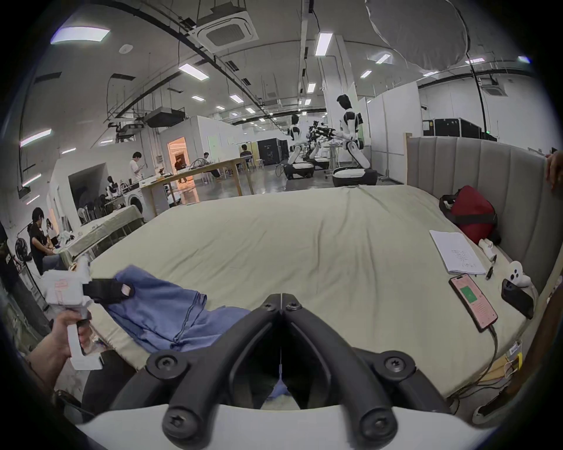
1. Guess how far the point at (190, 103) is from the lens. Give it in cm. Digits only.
610.6
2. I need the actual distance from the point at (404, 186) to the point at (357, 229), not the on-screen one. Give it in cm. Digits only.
72.1
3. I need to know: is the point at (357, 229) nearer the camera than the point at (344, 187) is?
yes
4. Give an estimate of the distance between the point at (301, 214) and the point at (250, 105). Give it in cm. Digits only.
854.9
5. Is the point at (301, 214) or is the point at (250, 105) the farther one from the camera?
point at (250, 105)
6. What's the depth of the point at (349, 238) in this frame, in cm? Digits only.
49.0
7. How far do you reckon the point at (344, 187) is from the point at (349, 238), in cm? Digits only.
67.7
